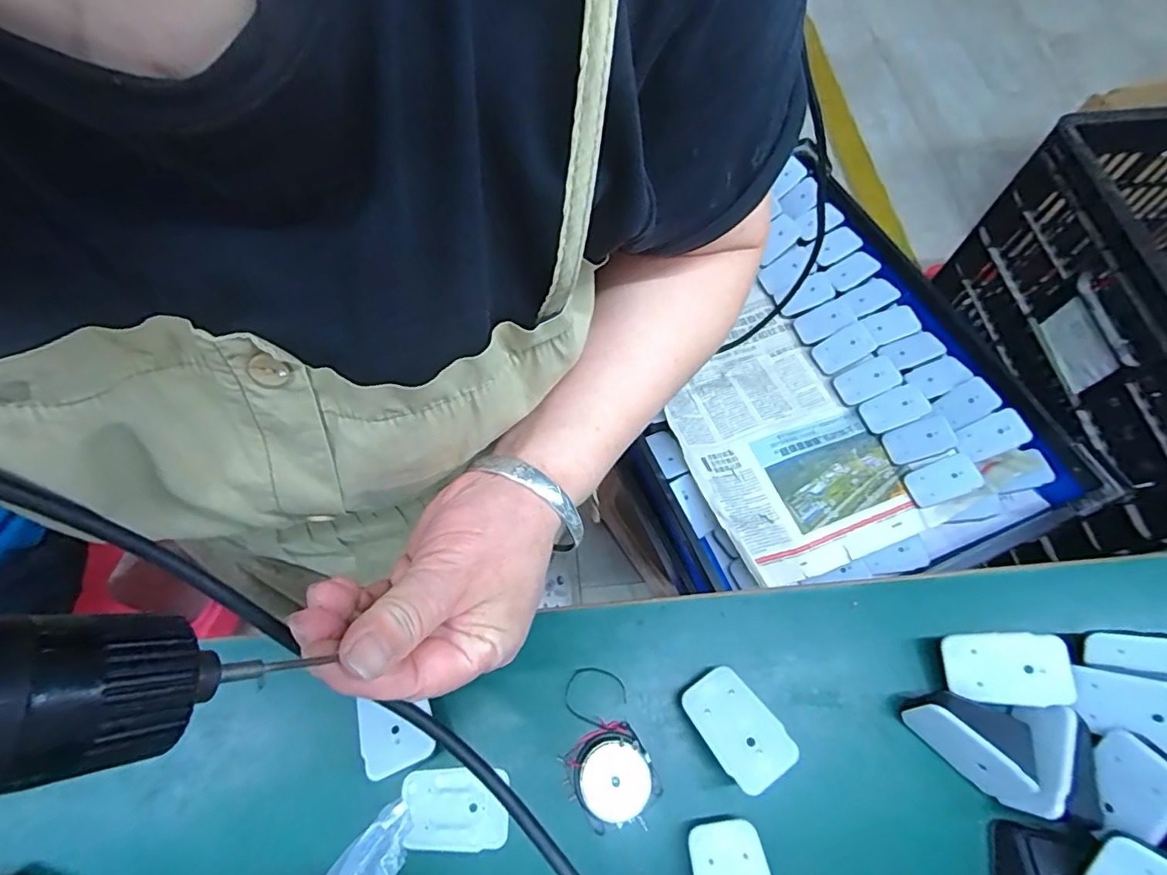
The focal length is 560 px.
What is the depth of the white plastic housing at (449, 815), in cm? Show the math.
Edge pixels: (408, 811), (507, 811)
Actual size ~ 6.4 cm
Size in pixels = 507 - 408 = 99 px
Distance = focal length * actual size / size in pixels = 560 * 6.4 / 99 = 36.2 cm
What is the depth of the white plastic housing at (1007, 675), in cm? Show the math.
Edge pixels: (943, 670), (1071, 670)
Actual size ~ 8.5 cm
Size in pixels = 1071 - 943 = 128 px
Distance = focal length * actual size / size in pixels = 560 * 8.5 / 128 = 37.2 cm
